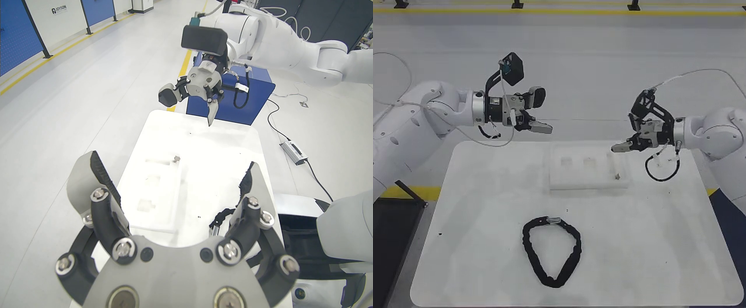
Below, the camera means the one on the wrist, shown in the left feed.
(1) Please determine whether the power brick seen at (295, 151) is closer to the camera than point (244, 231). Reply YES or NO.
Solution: NO
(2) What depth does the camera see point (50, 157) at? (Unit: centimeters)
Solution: 122.8 cm
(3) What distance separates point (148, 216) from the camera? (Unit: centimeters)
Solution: 42.7 cm
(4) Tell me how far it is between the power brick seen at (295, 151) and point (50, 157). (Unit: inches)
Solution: 96.0 in
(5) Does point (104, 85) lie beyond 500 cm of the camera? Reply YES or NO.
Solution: NO
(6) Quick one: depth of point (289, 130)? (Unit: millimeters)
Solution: 1748 mm
